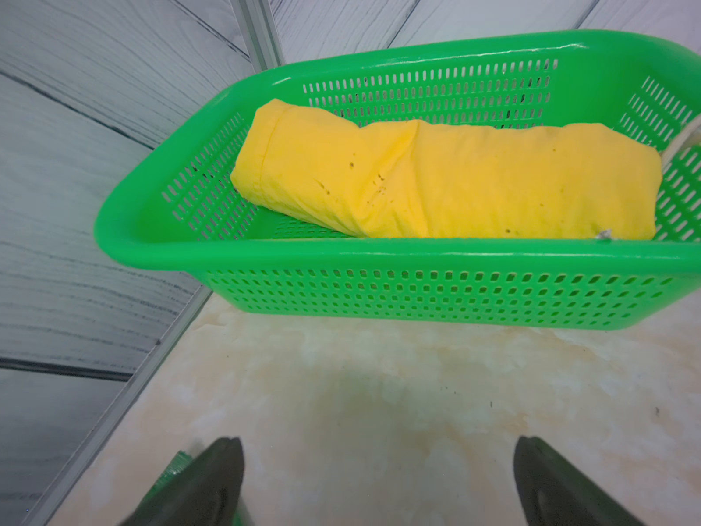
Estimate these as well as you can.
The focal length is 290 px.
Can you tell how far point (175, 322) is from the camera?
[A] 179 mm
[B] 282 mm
[B]
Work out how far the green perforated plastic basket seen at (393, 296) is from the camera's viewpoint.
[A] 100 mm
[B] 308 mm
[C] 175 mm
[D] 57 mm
[C]
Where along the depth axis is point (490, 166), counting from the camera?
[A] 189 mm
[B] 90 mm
[A]
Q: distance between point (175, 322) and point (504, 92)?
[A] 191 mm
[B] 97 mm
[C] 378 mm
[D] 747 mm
[C]
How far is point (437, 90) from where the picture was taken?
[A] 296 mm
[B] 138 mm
[A]
